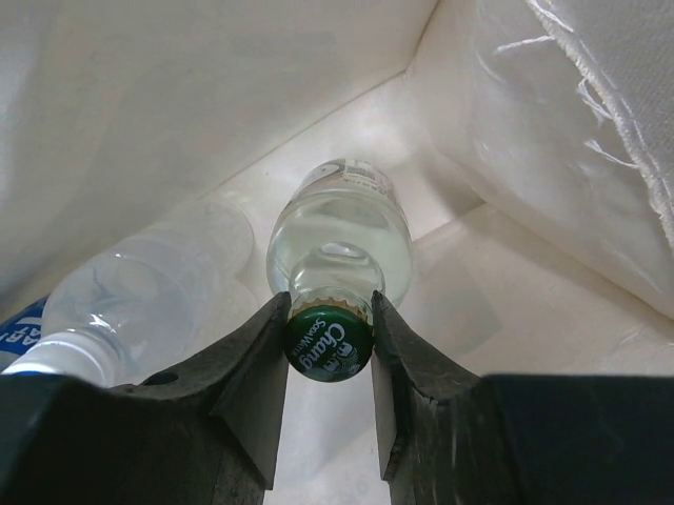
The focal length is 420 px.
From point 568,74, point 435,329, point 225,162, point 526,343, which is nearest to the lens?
point 568,74

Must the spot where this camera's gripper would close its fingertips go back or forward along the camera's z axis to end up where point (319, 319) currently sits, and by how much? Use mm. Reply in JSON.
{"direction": "back", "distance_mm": 31}

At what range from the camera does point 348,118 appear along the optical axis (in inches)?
12.05

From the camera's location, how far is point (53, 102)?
11.4 centimetres

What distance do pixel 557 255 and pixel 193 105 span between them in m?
0.180

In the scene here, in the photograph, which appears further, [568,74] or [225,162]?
[225,162]

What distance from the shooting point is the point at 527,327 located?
17.3 cm

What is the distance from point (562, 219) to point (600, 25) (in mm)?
70

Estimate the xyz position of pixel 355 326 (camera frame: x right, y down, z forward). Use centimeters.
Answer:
(0.3, 2.0, 10.8)

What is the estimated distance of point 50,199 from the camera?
0.511ft

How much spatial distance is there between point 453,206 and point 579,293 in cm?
17.0

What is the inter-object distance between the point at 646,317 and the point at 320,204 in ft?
0.396

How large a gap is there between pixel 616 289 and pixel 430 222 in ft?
0.619

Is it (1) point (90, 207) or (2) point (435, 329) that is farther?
(2) point (435, 329)

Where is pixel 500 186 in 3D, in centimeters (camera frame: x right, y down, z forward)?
(6.5, -2.7, 17.3)

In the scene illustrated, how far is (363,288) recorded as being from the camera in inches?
5.67

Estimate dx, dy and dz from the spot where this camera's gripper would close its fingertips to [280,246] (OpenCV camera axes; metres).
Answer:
(-0.021, -0.020, 0.021)

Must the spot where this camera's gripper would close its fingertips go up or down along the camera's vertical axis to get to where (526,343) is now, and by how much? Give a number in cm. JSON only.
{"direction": "down", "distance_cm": 1.9}

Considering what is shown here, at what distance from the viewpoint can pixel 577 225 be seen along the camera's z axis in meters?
0.133

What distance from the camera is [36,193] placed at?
14.5 cm

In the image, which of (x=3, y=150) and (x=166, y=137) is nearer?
(x=3, y=150)

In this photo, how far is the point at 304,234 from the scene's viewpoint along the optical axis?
6.57 inches

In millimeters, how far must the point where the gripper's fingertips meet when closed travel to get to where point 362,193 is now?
54

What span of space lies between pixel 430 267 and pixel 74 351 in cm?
22.1

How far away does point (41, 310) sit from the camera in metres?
0.217

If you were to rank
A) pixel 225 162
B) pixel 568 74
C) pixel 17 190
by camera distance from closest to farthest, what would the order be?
pixel 568 74 < pixel 17 190 < pixel 225 162

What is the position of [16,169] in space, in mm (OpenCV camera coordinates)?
(-102, -25, 127)
